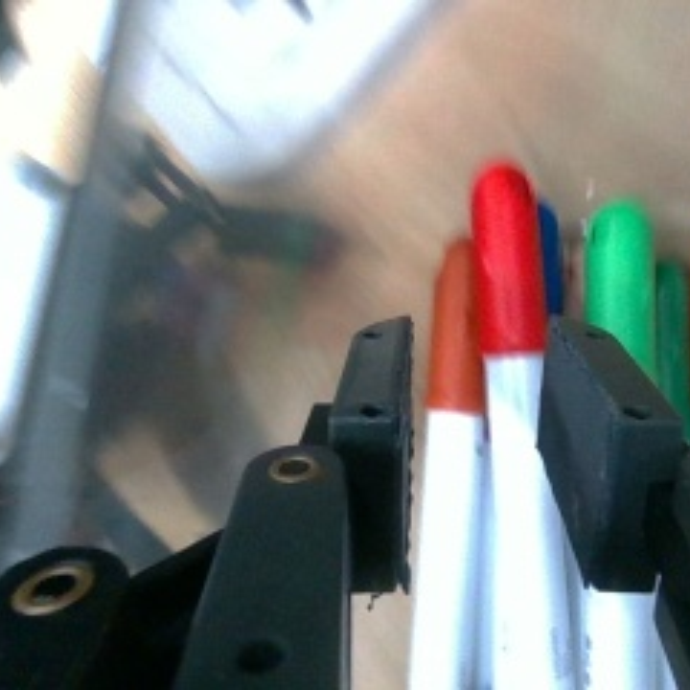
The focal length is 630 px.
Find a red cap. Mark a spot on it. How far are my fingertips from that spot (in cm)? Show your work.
Where the fingertips would meet: at (465, 381), depth ≈ 11.2 cm
Red cap: at (507, 260), depth ≈ 15.8 cm
Forward = object depth - fingertip depth = 15.8 - 11.2 = 4.6 cm
Right of the fingertips ≈ 1.4 cm
Down from the fingertips ≈ -2.8 cm
Straight-line distance = √(forward² + right² + down²) = √(4.6² + 1.4² + (-2.8)²) = 5.6 cm
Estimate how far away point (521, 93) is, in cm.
20.5
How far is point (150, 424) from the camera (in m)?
0.25
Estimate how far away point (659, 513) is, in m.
0.08
